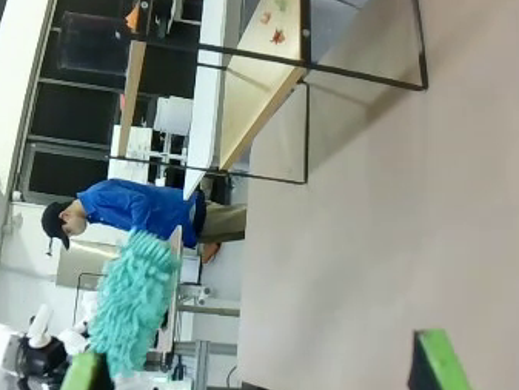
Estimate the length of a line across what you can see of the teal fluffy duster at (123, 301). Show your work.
Actual size ≈ 9.4 cm
Edges: (99, 294), (164, 315)
Apparent size = √((164 - 99)² + (315 - 294)²) = 68 px
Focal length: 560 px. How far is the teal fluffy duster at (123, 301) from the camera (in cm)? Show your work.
Distance from the camera = focal length · actual size / apparent size = 560 · 9.4 / 68 = 77.4 cm
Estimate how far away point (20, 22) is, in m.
4.424
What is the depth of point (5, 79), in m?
4.430
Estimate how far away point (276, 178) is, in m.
1.150
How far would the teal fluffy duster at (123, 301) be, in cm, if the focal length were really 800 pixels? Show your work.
Distance from the camera = focal length · actual size / apparent size = 800 · 9.4 / 68 = 110.6 cm
